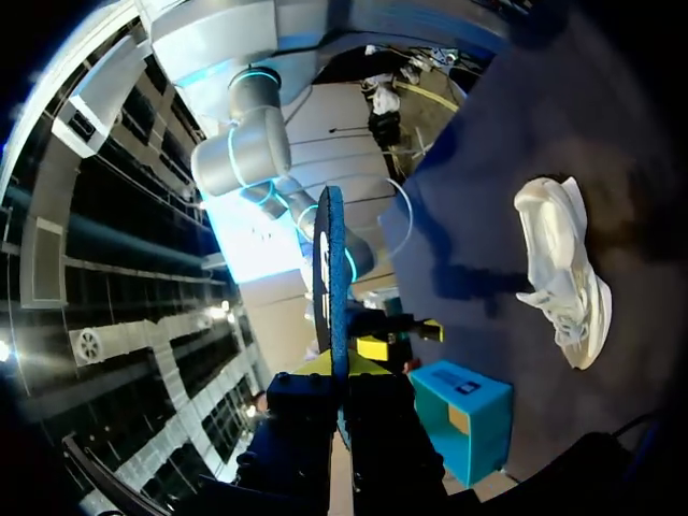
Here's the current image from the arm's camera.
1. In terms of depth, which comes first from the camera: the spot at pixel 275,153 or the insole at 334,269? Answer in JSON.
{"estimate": "insole at 334,269"}
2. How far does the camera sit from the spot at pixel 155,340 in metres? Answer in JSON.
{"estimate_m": 2.9}
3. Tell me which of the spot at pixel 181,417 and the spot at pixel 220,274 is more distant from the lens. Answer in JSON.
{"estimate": "spot at pixel 220,274"}
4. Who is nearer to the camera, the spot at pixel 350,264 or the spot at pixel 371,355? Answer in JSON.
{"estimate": "spot at pixel 371,355"}
